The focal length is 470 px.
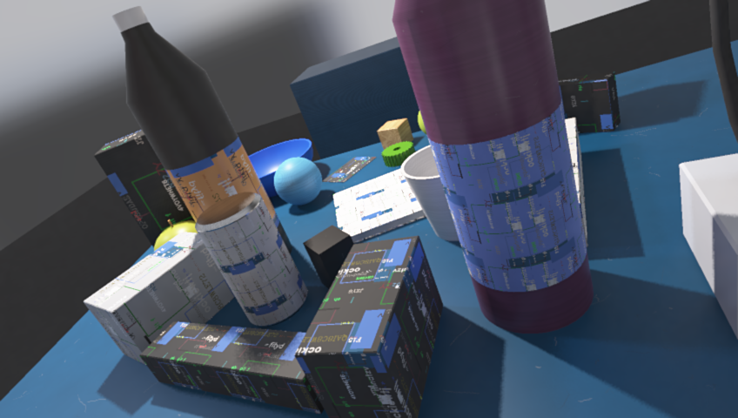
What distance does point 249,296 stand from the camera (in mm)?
442

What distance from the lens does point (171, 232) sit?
0.588m

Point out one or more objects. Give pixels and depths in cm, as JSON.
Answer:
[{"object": "gear", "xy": [398, 153], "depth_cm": 70.7}, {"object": "block", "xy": [329, 252], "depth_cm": 44.9}, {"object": "box", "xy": [233, 363], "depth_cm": 37.1}, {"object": "card", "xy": [349, 169], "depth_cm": 77.4}]

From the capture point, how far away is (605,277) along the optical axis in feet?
1.199

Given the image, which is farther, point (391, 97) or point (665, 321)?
point (391, 97)

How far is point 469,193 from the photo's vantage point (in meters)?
0.301

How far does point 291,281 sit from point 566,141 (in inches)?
11.08

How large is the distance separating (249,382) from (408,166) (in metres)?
0.260

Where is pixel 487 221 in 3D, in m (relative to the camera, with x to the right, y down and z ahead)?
(0.078, 0.008, 0.305)

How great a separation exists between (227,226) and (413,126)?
7.110 ft

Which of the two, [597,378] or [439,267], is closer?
[597,378]

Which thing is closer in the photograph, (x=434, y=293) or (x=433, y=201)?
(x=434, y=293)

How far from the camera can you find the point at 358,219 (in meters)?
0.578

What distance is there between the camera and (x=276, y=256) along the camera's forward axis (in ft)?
1.449

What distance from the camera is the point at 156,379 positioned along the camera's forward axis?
45.1cm

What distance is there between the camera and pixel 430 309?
36.8 cm

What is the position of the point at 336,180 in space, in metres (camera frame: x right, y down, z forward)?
(-0.052, -0.045, 0.749)

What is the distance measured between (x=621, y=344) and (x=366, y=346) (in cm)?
17.1
